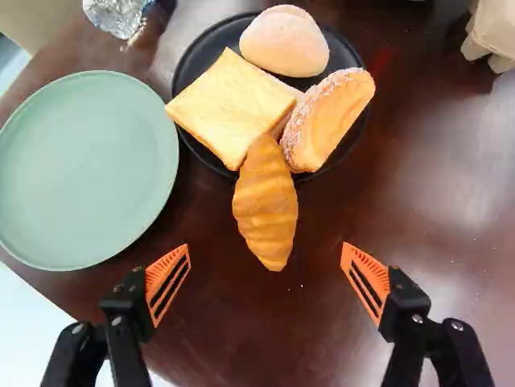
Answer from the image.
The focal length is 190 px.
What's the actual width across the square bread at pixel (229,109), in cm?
approximately 11.6 cm

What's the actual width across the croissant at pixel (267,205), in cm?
approximately 6.6 cm

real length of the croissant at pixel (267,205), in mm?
approximately 141 mm

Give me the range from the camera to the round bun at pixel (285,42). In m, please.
approximately 0.223 m

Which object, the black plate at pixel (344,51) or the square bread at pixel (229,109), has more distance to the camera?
the black plate

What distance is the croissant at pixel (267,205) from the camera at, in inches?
approximately 7.2 in

